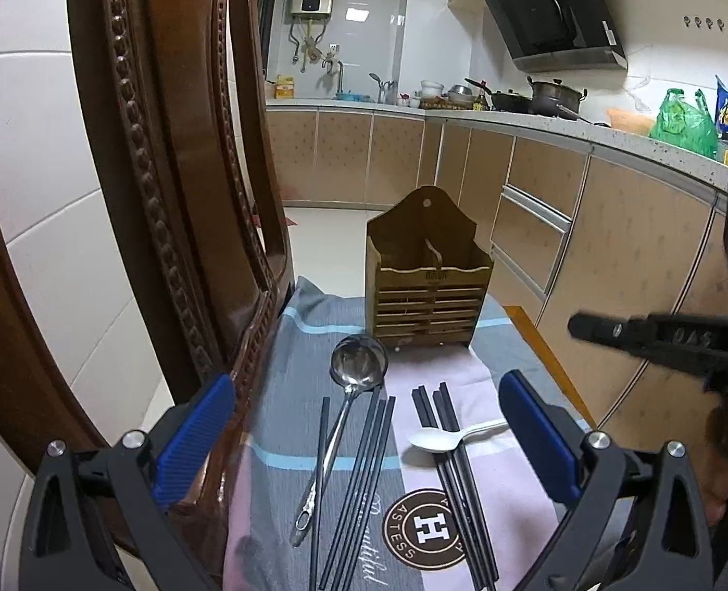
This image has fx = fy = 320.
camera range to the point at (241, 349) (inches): 10.2
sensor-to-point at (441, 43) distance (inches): 70.6
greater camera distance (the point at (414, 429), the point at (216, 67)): point at (414, 429)
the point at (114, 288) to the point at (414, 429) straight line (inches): 28.1
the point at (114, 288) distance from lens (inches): 23.1
